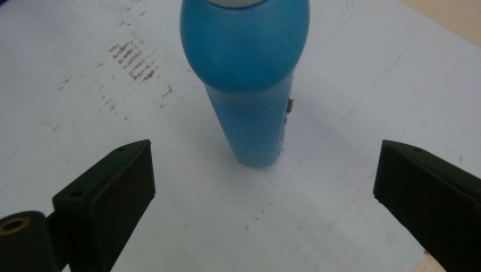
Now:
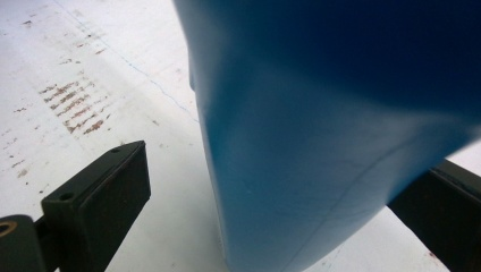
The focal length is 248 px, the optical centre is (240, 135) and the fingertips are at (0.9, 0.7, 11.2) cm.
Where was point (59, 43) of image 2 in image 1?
[112, 8]
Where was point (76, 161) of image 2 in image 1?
[142, 99]
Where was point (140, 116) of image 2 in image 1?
[178, 66]
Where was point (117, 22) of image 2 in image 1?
out of view
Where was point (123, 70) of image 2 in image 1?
[162, 29]
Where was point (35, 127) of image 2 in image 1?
[112, 77]
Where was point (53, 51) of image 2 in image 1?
[110, 15]
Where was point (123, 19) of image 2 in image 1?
out of view
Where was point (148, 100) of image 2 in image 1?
[182, 53]
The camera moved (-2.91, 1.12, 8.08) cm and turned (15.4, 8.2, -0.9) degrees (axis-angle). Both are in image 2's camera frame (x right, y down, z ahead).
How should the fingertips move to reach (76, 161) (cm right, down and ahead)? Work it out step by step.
Match in image 1: (142, 99)
Lens distortion: small
With the camera's turn undone = (142, 99) rotated by (-15.4, -8.2, 0.9) degrees = (99, 164)
Shift in x = 99 - 76 = 23 px
Pixels from centre = 99 - 240 = -141 px
Depth = (focal length * move right - pixels from centre * move ahead) / shift = (248 * (-2.91) - (-141) * 8.08) / 23 = (-721.68 - (-1139.28)) / 23 = 417.6 / 23 = 18.2 cm
Right of the camera: about -12.2 cm
Down from the camera: about 1.9 cm
From the fingertips = (right, down, depth) - fingertips = (-12.2, 1.9, 18.2) - (0.9, 0.7, 11.2) = (-13.1, 1.2, 7.0) cm
If I closed now, would that point be between the fingertips? no
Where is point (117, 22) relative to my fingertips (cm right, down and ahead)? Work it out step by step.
Match in image 1: out of view, so can't triangulate
Depth: about 27.4 cm
Right of the camera: about -13.7 cm
Down from the camera: about -12.7 cm
From the fingertips = (right, down, depth) - fingertips = (-13.7, -12.7, 27.4) - (0.9, 0.7, 11.2) = (-14.6, -13.4, 16.2) cm
If I closed now, would that point be between the fingertips? no
